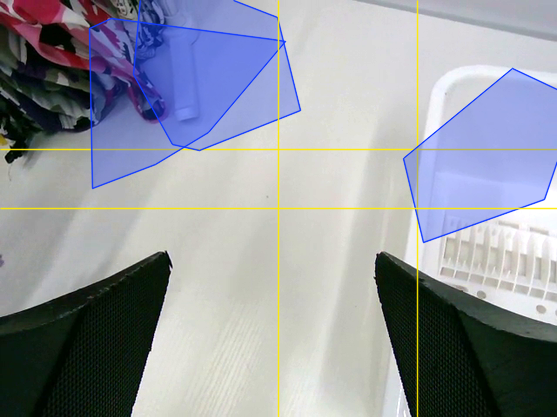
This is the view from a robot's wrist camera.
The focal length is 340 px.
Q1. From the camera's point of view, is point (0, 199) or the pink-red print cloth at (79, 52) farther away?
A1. point (0, 199)

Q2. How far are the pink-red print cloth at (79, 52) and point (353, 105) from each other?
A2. ~0.345m

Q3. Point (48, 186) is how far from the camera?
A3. ~0.475m

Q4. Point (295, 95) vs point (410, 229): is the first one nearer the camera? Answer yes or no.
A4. no

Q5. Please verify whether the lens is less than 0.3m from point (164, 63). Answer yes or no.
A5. no

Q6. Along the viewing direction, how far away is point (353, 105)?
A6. ~0.479m

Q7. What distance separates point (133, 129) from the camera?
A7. ~0.497m

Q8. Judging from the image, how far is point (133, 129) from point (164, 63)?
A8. ~0.125m

